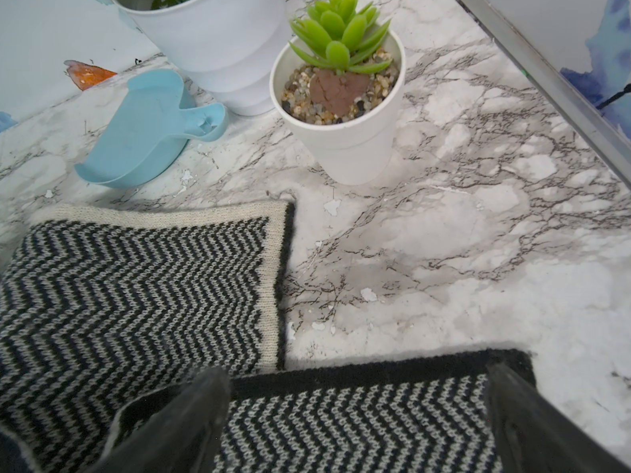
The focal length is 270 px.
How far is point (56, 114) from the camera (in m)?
0.359
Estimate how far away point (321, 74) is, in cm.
18.5
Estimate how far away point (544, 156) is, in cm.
22.3
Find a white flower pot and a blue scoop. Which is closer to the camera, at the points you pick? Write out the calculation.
White flower pot: at (349, 146), depth ≈ 17.9 cm
Blue scoop: at (158, 120), depth ≈ 30.5 cm
Compare the depths: 17.9 < 30.5
Answer: white flower pot
